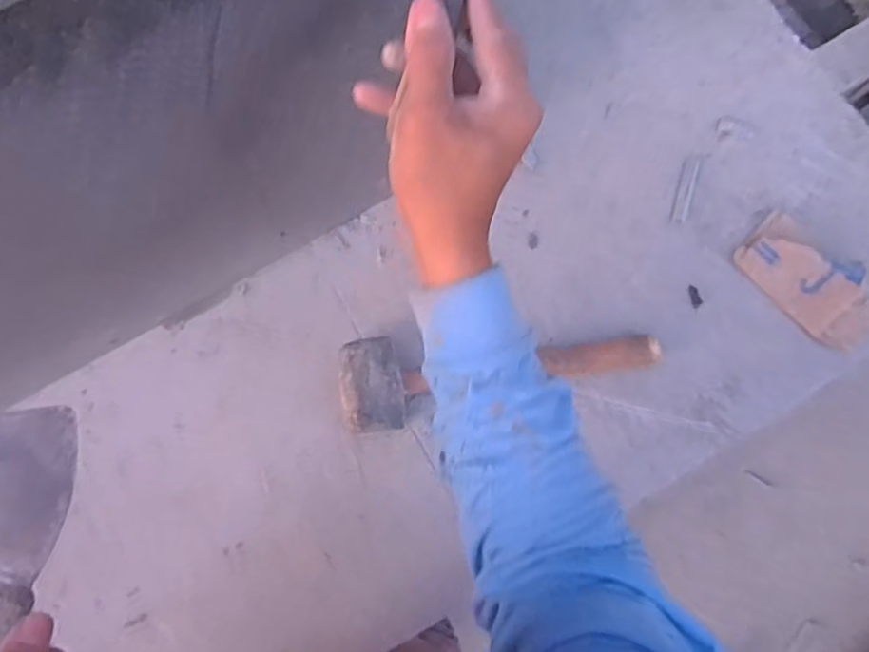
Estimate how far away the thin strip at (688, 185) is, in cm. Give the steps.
Endpoints: (694, 155), (675, 222)
Real size ~ 8.0 cm
Size in the image = sqrt((694 - 675)**2 + (222 - 155)**2) = 70 px
Focal length ~ 640 px
Depth = focal length * real size / size in the image = 640 * 8.0 / 70 = 73.1 cm
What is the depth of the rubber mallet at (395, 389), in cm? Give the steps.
Endpoints: (339, 387), (661, 352)
Real size ~ 33.4 cm
Size in the image = sqrt((661 - 339)**2 + (387 - 352)**2) = 324 px
Depth = focal length * real size / size in the image = 640 * 33.4 / 324 = 66.0 cm
